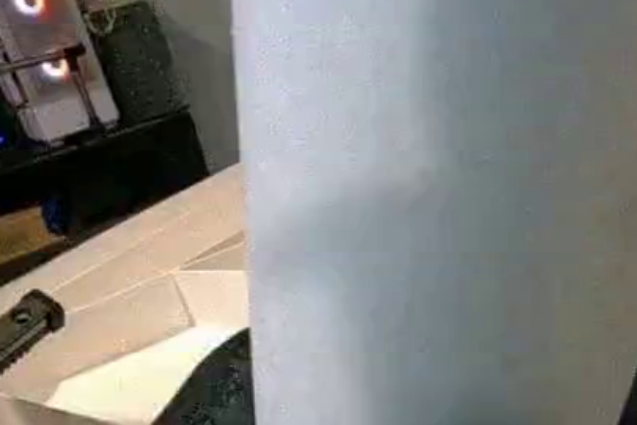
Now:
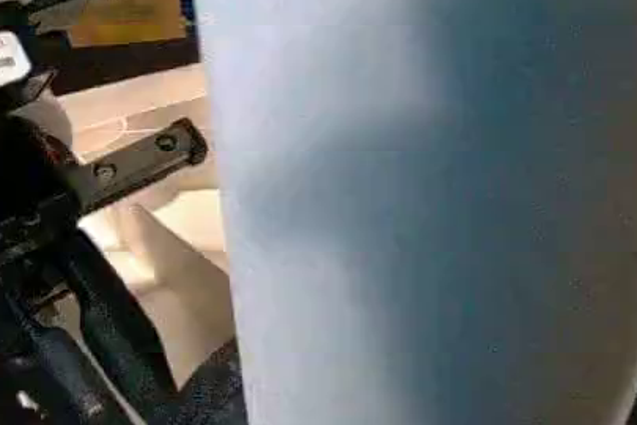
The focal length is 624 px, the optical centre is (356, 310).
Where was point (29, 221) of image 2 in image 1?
out of view
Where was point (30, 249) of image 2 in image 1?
out of view
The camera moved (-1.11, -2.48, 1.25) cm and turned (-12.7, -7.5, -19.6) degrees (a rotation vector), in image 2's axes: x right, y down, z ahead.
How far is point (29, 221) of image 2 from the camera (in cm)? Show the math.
Same point in image 1: out of view, so can't triangulate
Depth ≈ 17.8 cm
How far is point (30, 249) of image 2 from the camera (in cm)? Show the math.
Same point in image 1: out of view, so can't triangulate
Depth ≈ 18.3 cm
